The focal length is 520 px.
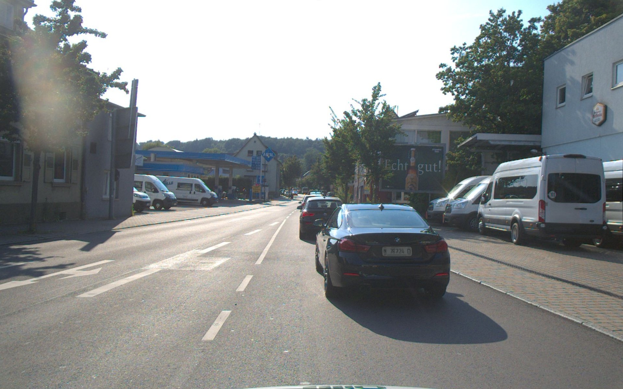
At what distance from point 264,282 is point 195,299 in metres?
1.76

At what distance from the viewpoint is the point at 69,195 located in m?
23.5

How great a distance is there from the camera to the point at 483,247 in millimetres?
15437

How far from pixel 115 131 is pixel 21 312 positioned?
2027cm

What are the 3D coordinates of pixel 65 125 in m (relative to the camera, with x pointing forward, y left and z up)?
(18.35, 8.79, 2.19)

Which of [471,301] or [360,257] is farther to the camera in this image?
[471,301]

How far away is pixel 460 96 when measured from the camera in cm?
3323

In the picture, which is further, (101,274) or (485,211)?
(485,211)

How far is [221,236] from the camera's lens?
19.1 meters

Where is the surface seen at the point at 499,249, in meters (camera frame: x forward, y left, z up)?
(14.90, -5.20, -1.58)

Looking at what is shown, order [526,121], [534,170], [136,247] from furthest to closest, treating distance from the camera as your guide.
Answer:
[526,121], [534,170], [136,247]

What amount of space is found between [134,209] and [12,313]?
77.5 ft

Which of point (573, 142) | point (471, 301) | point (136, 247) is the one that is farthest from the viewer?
point (573, 142)

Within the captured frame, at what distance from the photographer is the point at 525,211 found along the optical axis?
16.5m

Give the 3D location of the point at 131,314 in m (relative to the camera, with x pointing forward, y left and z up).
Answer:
(6.74, 2.38, -1.51)

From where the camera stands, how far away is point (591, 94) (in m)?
22.7

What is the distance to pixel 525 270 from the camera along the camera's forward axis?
10702 millimetres

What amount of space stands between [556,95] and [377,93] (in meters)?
9.29

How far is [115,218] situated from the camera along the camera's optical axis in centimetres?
2594

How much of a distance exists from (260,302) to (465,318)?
2807 millimetres

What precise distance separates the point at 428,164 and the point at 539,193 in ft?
51.0

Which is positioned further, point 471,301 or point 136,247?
point 136,247

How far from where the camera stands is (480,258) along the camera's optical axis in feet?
41.3
